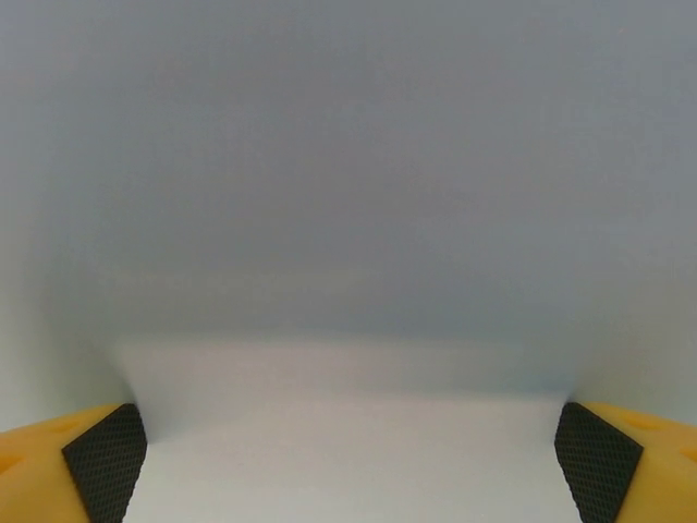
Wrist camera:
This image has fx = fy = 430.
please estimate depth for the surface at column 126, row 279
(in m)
0.080

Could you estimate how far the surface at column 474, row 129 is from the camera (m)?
0.068

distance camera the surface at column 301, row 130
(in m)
0.069

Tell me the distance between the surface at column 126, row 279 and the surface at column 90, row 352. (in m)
0.020

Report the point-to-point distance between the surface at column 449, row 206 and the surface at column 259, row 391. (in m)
0.054

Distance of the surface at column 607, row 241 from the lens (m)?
0.075

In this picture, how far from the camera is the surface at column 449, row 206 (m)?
0.073

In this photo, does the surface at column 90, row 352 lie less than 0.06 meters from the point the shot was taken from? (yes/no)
No

